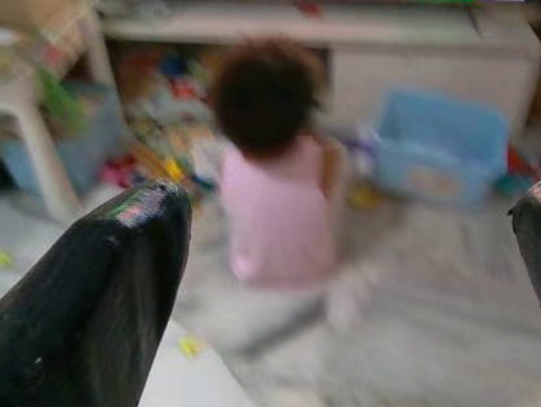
Next: pixel (145, 156) or pixel (225, 380), which is closer to the camera?
1: pixel (225, 380) 2: pixel (145, 156)
1
Which one's nearer, pixel (301, 383) or pixel (136, 247)?
1: pixel (301, 383) 2: pixel (136, 247)
2
How far is pixel (22, 91) from where the picture was taken?
1: 196.3in 2: 90.8in 3: 19.5in 4: 42.0in
4
Pixel (145, 156) and pixel (275, 82): distance?
1: 27.5in 2: 42.1in
1
Estimate depth: pixel (304, 142).
1: 137.1in 2: 38.1in 3: 72.3in 4: 20.1in
2
